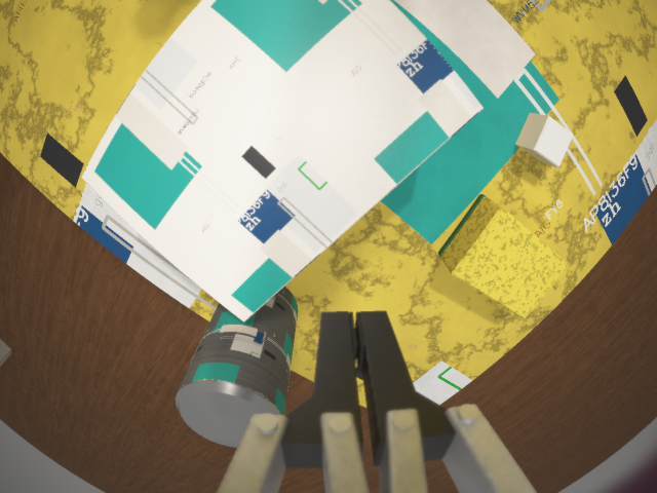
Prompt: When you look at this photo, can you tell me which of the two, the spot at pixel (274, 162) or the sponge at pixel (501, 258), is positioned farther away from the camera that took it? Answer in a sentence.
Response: Between the spot at pixel (274, 162) and the sponge at pixel (501, 258), the more distant from the lens is the sponge at pixel (501, 258).

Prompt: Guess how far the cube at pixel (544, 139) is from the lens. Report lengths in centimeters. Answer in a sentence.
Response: The distance from the camera to the cube at pixel (544, 139) is 18.7 cm.

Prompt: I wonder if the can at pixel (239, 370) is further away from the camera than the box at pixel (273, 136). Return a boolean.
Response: True

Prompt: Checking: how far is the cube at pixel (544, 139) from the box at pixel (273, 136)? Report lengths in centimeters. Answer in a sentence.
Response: The straight-line distance between the cube at pixel (544, 139) and the box at pixel (273, 136) is 18.3 cm.

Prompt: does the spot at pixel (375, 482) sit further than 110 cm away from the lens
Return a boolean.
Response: True

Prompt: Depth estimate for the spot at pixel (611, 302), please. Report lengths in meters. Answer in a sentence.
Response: The camera sees the spot at pixel (611, 302) at a depth of 1.253 m.

